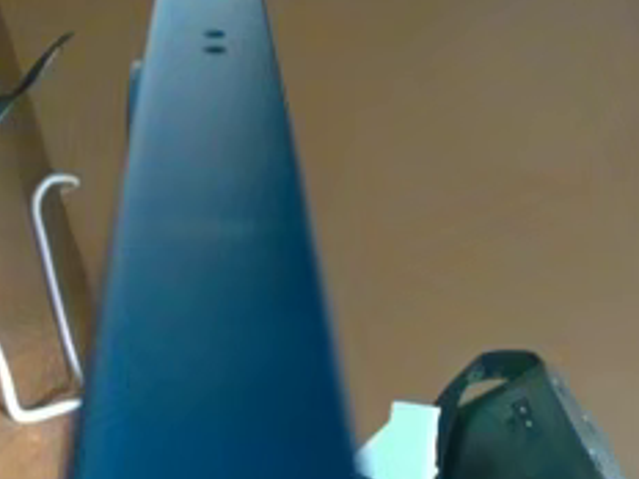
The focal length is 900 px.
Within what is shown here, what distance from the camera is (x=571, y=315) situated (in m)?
1.048

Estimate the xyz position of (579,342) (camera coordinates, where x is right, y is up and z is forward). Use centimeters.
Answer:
(29.1, -11.9, 104.6)

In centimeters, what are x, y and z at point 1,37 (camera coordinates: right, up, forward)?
(-36.0, 22.8, 99.4)

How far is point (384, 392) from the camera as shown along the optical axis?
1.049 meters

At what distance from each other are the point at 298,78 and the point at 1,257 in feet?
1.392

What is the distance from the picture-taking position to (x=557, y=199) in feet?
3.430

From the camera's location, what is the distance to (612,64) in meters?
1.043

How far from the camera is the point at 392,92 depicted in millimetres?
1043

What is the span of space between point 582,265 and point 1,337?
65.2 centimetres

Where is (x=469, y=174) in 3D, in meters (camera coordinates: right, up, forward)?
(0.165, 0.071, 1.044)

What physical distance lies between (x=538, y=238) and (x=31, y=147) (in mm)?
579

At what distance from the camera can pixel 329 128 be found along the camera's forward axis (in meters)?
1.044

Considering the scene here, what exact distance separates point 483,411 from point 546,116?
0.812 meters

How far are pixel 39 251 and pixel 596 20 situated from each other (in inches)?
25.77

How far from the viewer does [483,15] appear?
41.07 inches

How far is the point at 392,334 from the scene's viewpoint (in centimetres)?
104.8

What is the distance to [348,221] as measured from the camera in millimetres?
1045
